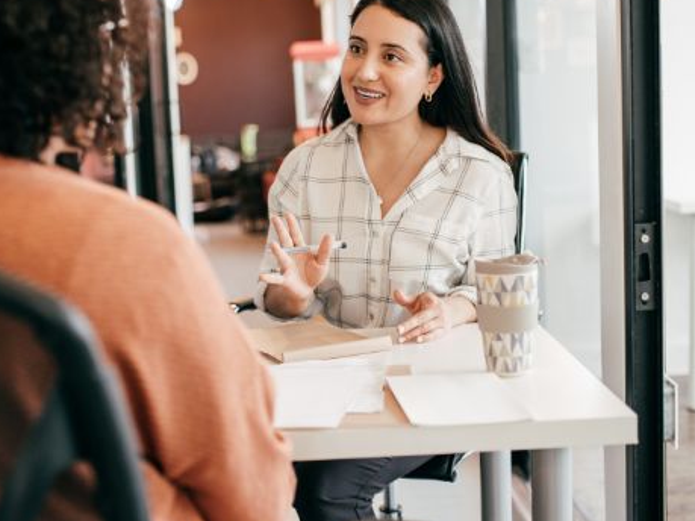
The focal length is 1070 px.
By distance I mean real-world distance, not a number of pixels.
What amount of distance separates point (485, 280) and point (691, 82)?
3.16 metres

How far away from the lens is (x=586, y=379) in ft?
5.15

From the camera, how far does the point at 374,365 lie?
1.65m

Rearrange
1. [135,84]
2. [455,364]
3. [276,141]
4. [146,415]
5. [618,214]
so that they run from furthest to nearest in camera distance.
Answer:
1. [276,141]
2. [618,214]
3. [455,364]
4. [135,84]
5. [146,415]

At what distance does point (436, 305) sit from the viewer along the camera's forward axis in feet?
6.22

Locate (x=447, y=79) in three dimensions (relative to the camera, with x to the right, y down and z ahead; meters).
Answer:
(0.22, -0.40, 2.36)

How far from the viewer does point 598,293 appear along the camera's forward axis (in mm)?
2577

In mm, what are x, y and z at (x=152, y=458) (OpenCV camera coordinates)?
(-177, 179, 968)

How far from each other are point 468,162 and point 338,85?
15.5 inches

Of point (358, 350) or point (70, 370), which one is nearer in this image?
point (70, 370)

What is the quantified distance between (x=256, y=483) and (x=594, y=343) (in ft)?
5.57

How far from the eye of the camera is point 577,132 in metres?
2.77

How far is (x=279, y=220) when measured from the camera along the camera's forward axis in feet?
6.92

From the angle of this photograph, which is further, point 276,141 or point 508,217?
point 276,141

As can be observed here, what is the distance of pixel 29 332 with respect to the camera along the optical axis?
28.5 inches

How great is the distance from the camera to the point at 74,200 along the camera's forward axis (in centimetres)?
89

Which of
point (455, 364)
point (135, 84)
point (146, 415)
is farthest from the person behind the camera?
point (455, 364)

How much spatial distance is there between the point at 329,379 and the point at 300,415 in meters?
0.17

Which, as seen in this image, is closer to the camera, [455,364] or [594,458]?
[455,364]

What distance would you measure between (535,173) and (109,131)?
235 centimetres

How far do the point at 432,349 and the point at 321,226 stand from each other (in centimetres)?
61

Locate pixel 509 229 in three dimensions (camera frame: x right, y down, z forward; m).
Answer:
(0.34, -0.07, 2.31)

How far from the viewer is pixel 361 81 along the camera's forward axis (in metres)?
2.29
